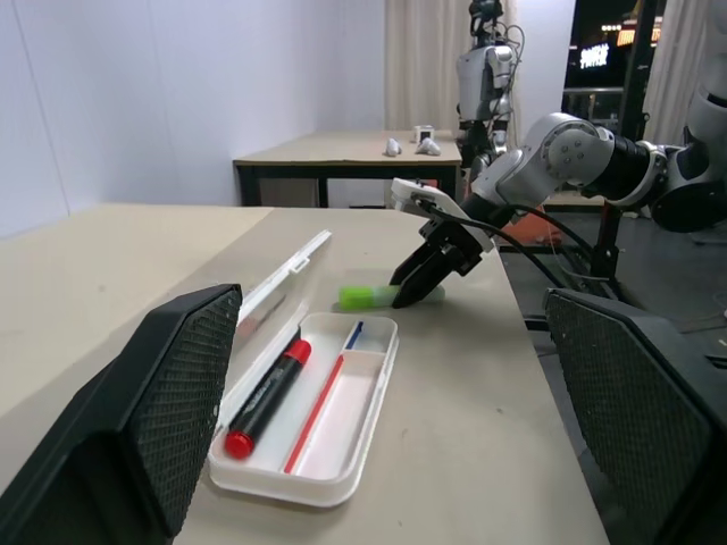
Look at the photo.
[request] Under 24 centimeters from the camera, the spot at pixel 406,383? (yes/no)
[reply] no
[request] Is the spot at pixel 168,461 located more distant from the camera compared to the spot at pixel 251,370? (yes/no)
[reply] no
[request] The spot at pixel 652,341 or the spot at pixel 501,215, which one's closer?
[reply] the spot at pixel 652,341
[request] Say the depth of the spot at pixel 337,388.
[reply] 31.3 centimeters
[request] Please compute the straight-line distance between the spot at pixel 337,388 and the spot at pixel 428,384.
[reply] 6.6 centimeters
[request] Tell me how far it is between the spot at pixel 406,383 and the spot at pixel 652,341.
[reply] 26.6 centimeters
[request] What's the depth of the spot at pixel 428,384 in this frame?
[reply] 32.5 centimeters
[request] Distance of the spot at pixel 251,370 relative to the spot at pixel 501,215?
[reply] 27.1 centimeters
